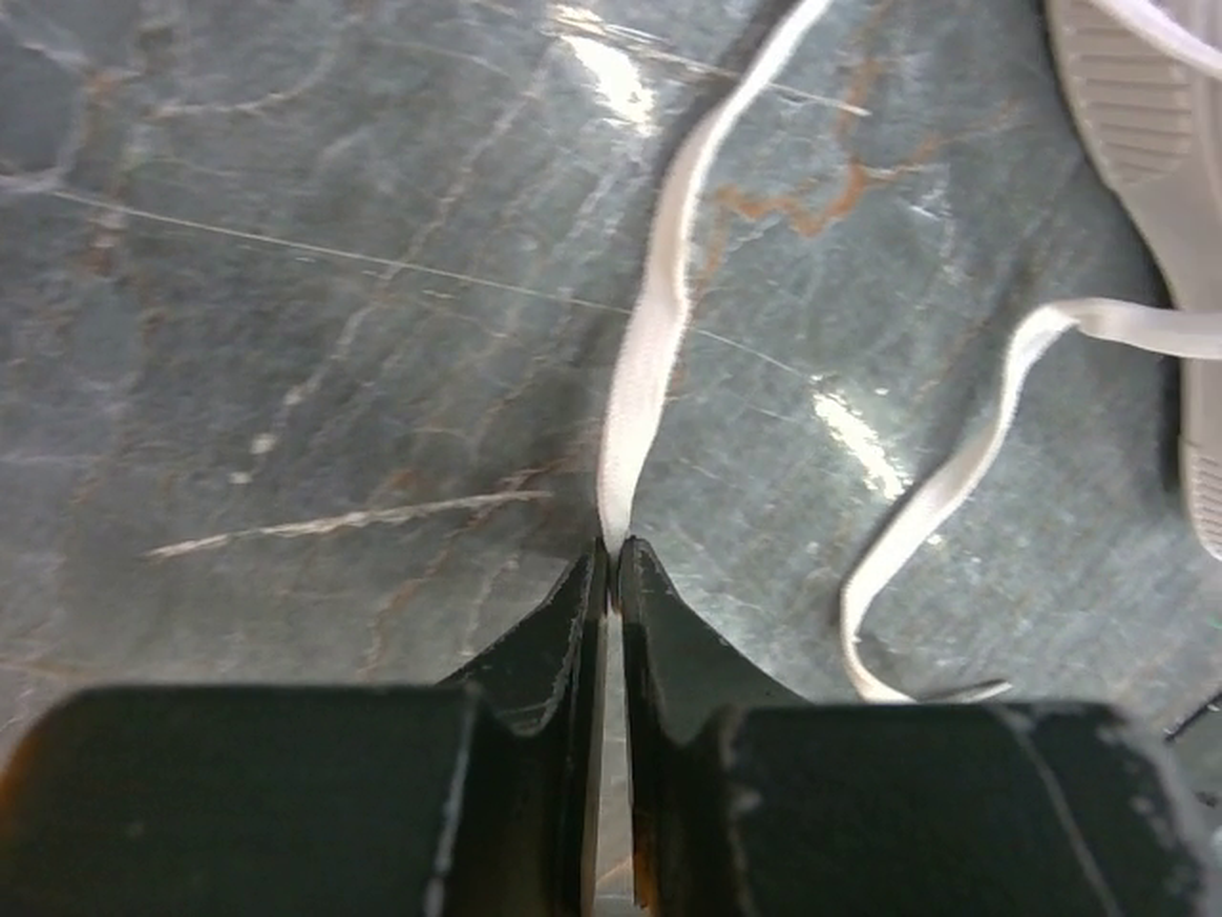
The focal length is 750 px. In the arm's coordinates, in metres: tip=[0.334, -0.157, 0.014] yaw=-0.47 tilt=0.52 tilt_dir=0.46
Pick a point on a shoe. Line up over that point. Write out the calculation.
Shoe: at (1142, 96)
Spot straight below the gripper: (604, 540)
Gap right in the picture ≈ 0.092 m
Gap up in the picture ≈ 0.082 m
Picture right, in the arm's axes = (cos(yaw), sin(yaw)) = (cos(-0.47), sin(-0.47)) = (0.892, -0.453)
Picture up, in the arm's axes = (-sin(yaw), cos(yaw)) = (0.453, 0.892)
Move = gap right × picture right + gap up × picture up = 0.092 × (0.892, -0.453) + 0.082 × (0.453, 0.892) = (0.119, 0.031) m
Goal = tip + move = (0.334, -0.157) + (0.119, 0.031) = (0.453, -0.126) m
Length of the move = √(0.119² + 0.031²) = 0.123 m
Lined up before the move (within 0.02 m)? 0.123 ≥ 0.02, so no
